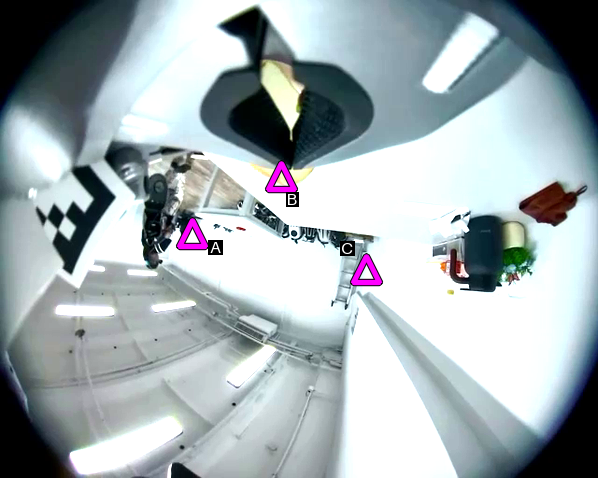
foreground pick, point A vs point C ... point C
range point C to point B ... 296 centimetres
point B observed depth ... 15 centimetres
